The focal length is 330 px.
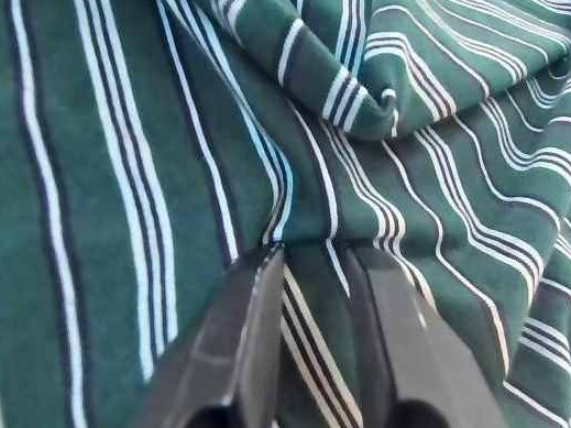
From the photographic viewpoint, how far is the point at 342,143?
114mm

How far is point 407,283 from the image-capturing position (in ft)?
0.228

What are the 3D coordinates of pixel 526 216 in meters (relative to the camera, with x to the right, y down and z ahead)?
(0.083, 0.001, 0.112)

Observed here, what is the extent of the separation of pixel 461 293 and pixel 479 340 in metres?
0.014

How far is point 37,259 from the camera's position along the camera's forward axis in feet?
0.284

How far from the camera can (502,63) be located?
0.144m

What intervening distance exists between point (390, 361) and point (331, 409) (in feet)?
0.140

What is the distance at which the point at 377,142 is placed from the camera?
118mm

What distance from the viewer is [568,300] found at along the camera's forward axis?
109 millimetres

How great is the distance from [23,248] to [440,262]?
4.60 inches

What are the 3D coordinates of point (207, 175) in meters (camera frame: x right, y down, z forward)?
(-0.023, -0.011, 0.103)

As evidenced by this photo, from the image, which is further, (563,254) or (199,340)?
(563,254)

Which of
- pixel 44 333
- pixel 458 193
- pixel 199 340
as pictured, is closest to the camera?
pixel 199 340

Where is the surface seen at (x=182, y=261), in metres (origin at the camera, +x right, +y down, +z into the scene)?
(-0.028, 0.013, 0.092)

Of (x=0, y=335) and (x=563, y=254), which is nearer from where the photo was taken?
(x=0, y=335)

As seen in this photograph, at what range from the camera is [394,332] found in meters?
0.058

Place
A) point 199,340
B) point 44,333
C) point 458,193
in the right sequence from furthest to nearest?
point 458,193 → point 44,333 → point 199,340

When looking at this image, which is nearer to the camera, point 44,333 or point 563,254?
point 44,333

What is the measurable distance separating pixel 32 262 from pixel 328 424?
0.284ft

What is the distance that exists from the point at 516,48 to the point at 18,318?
209mm

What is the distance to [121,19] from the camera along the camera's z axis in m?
0.112

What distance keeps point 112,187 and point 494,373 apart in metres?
0.118

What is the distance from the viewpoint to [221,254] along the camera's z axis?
0.094 meters
